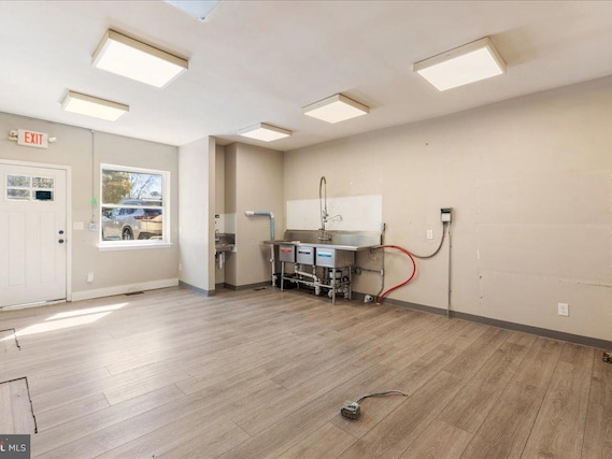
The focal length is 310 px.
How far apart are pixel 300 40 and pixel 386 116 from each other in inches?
87.0

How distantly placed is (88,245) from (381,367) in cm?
499

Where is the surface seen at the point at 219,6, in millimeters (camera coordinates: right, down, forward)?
(-602, -1554, 2126)

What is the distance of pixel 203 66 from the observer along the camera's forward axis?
2948 millimetres

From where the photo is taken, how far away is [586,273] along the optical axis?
330 cm

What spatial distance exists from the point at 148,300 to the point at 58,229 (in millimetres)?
1785

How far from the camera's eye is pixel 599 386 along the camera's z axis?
2476 mm

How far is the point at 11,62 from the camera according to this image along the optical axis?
287 centimetres

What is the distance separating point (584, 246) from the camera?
3.31 metres

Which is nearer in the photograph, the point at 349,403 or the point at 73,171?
the point at 349,403

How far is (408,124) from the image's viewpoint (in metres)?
4.70

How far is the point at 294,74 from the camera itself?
314 cm

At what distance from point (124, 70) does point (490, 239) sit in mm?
4510

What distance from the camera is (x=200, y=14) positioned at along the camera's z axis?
2191 mm

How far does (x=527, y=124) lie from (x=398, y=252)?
2.29 metres

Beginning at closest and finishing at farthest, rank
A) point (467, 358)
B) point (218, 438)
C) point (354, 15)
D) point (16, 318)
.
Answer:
point (218, 438), point (354, 15), point (467, 358), point (16, 318)

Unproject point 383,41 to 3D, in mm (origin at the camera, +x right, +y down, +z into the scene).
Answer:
(648, -1577, 2578)

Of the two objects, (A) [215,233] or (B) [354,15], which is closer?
(B) [354,15]

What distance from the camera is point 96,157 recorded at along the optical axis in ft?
16.8

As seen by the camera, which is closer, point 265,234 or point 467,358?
point 467,358

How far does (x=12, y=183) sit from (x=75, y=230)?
103 centimetres

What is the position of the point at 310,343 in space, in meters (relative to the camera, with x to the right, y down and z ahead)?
(0.05, 1.23, 3.31)

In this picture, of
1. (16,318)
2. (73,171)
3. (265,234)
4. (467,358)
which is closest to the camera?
(467,358)
